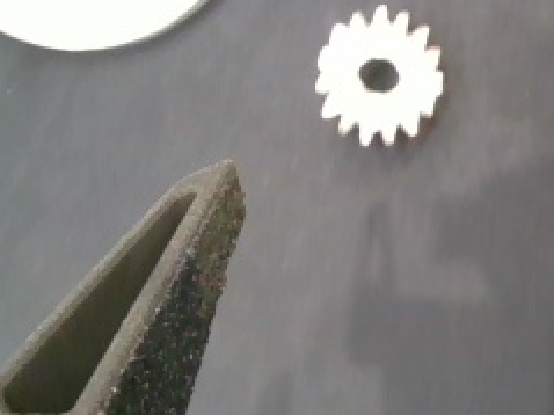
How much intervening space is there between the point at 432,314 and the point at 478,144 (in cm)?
6.4

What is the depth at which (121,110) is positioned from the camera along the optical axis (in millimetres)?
308

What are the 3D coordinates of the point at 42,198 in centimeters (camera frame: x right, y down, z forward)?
(-8.7, -0.3, 32.0)

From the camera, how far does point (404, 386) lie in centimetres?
27.5

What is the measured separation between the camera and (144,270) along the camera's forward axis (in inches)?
4.21

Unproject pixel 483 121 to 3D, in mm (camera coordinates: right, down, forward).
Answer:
(73, -31, 263)

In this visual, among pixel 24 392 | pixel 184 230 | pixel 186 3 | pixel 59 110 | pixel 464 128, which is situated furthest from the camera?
pixel 59 110

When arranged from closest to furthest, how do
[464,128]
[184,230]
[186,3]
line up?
[184,230] → [464,128] → [186,3]

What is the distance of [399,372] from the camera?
276 millimetres

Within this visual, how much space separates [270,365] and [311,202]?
0.208ft

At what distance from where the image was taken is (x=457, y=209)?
0.267 metres

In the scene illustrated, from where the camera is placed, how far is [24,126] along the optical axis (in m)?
0.321

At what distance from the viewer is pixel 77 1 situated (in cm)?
30.3

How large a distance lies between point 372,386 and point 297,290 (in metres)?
0.045

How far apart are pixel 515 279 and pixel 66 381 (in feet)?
0.654

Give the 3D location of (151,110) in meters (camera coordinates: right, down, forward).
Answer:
(-0.045, -0.037, 0.304)

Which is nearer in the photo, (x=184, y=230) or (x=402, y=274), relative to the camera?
(x=184, y=230)

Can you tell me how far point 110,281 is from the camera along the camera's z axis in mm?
103

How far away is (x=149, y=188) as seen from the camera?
0.305 metres

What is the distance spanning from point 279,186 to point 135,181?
56mm

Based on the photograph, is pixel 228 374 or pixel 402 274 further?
pixel 228 374
